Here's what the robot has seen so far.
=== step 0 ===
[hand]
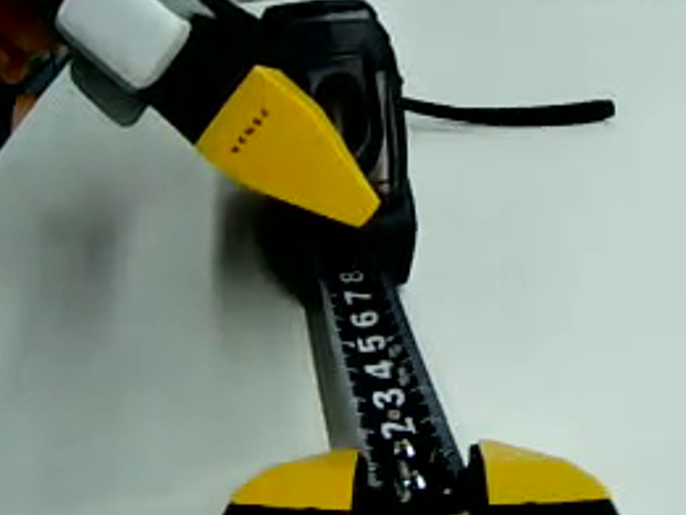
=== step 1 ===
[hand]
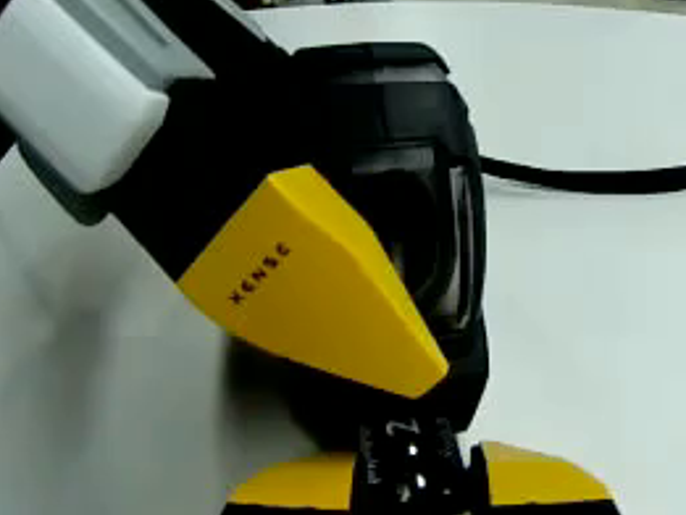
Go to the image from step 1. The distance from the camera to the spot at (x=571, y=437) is 0.14 m.
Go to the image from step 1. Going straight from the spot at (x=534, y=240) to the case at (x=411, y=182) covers 0.11 m.
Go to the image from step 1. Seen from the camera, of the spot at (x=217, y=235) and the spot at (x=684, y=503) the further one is the spot at (x=684, y=503).
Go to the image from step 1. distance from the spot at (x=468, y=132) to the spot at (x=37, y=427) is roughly 0.15 m
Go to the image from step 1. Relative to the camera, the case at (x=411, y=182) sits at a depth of 0.11 m.
